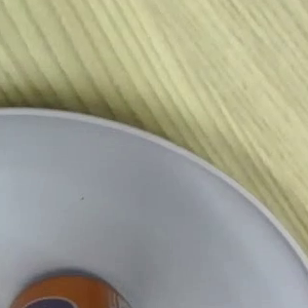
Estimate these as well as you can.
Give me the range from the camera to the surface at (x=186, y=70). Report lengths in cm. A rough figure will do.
From where the picture was taken, the surface at (x=186, y=70) is about 27 cm away.
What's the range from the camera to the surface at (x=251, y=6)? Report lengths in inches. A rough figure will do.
The distance from the camera to the surface at (x=251, y=6) is 11 in.
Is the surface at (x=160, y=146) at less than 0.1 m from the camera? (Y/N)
N
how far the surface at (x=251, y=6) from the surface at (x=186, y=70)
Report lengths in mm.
Measured in 3D, the distance from the surface at (x=251, y=6) to the surface at (x=186, y=70) is 32 mm.
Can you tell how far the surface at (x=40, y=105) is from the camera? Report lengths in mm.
The surface at (x=40, y=105) appears at a camera distance of 273 mm.
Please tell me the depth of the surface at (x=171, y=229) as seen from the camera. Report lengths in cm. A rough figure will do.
The surface at (x=171, y=229) lies at roughly 29 cm from the camera.
